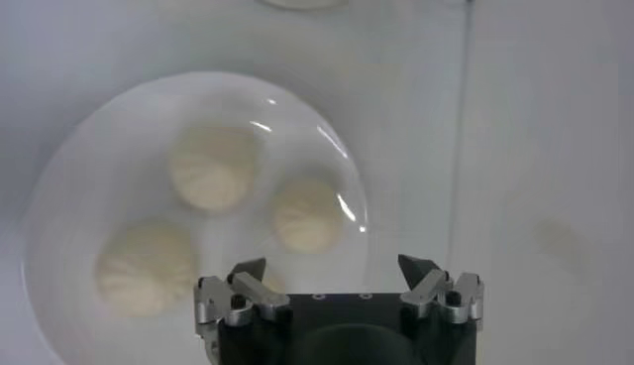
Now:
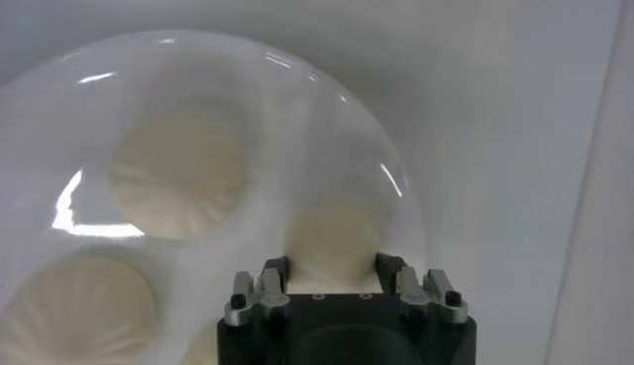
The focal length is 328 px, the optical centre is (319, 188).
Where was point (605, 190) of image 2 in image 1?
[470, 177]
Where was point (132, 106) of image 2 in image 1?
[182, 120]
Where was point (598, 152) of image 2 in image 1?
[464, 153]
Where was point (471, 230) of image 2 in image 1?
[395, 204]
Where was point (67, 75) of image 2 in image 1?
[144, 99]
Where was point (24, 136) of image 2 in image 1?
[111, 139]
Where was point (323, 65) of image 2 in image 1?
[299, 97]
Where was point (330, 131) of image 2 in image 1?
[307, 138]
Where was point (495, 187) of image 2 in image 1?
[407, 176]
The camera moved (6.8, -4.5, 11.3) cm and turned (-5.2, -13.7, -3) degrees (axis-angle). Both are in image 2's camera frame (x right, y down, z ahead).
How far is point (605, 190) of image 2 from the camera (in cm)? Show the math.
Same point in image 1: (470, 177)
Lens distortion: small
Corrected for the turn = (470, 177) rotated by (5.2, 13.7, 3) degrees = (582, 154)
Parallax in y = 154 - 190 = -36 px
Pixels from centre = 154 - 188 = -34 px
Depth = (focal length × move down - pixels from centre × move ahead) / parallax = (328 × (-4.5) - (-34) × 11.3) / (-36) = (-1476 - (-384.2)) / (-36) = -1091.8 / (-36) = 30.3 cm
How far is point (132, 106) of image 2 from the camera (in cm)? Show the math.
Same point in image 1: (182, 120)
Lens distortion: small
Corrected for the turn = (182, 120) rotated by (5.2, 13.7, 3) degrees = (269, 89)
Parallax in x = 269 - 132 = 137 px
Pixels from centre = 269 - 319 = -50 px
Depth = (focal length × move right - pixels from centre × move ahead) / parallax = (328 × 6.8 - (-50) × 11.3) / 137 = (2230.4 - (-565)) / 137 = 2795.4 / 137 = 20.4 cm
